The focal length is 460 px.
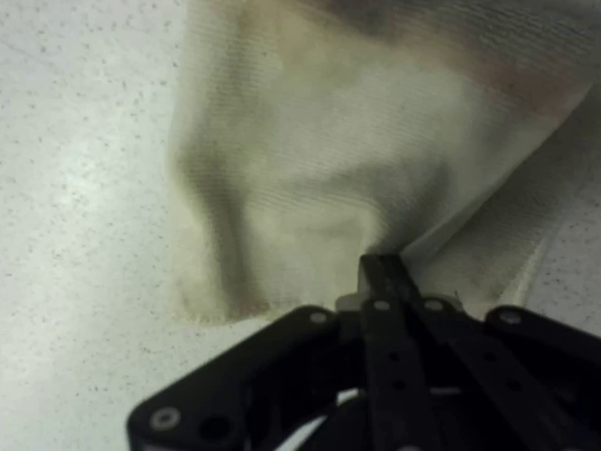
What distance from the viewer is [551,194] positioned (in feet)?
0.570

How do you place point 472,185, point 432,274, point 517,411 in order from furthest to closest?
point 432,274 → point 472,185 → point 517,411

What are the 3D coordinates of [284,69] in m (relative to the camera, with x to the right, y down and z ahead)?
(-0.005, -0.053, 0.156)

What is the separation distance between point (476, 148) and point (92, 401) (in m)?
0.259

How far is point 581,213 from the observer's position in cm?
19.3

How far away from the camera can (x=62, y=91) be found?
0.186 meters

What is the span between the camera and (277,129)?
0.555 ft

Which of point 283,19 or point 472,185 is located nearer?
point 283,19

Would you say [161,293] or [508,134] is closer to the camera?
[508,134]

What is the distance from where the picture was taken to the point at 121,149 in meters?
0.197

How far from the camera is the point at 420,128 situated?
0.163 meters

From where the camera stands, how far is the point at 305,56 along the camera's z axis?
15.3 centimetres

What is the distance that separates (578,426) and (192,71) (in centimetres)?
14.0

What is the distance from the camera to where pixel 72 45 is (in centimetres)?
17.7

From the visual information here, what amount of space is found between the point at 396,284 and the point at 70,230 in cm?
16.0

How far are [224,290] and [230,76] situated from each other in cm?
8.0

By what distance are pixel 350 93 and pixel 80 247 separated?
151 millimetres

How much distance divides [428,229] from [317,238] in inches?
1.68

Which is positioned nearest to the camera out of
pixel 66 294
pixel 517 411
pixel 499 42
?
pixel 517 411

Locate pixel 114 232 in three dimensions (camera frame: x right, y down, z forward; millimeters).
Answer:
(-88, 3, 218)

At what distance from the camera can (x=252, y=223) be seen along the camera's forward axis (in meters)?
0.183

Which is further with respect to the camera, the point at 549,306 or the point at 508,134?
the point at 549,306

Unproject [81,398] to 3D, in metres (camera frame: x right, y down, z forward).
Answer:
(-0.133, 0.105, 0.278)
